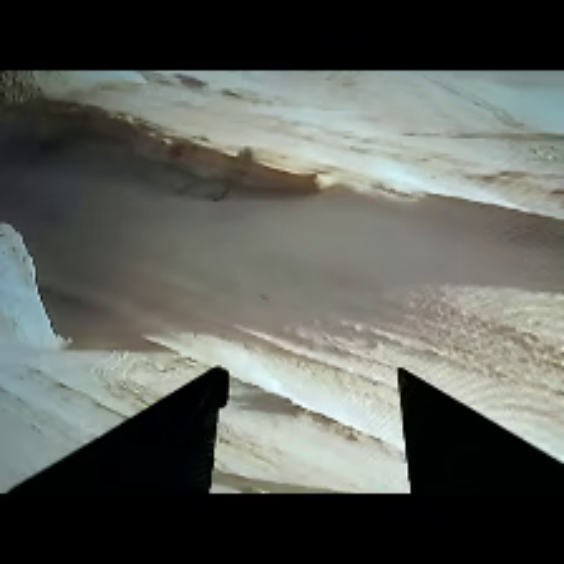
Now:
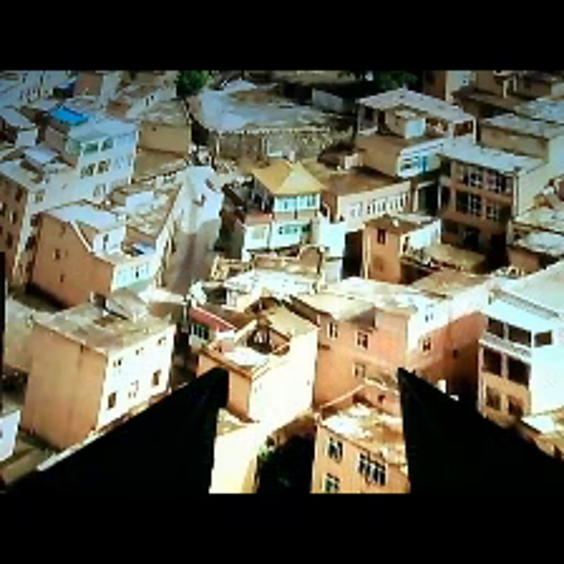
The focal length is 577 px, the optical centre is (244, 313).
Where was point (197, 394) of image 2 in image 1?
on the gripper
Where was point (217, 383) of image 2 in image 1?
on the gripper
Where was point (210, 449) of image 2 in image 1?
on the gripper
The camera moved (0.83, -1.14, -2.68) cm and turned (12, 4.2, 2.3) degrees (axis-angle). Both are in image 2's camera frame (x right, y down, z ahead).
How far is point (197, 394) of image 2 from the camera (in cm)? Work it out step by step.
Match in image 1: it moves with the camera, so can't triangulate
Depth by eye ~ 14.5 cm
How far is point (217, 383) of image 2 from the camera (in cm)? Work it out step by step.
Match in image 1: it moves with the camera, so can't triangulate
Depth by eye ~ 15.5 cm
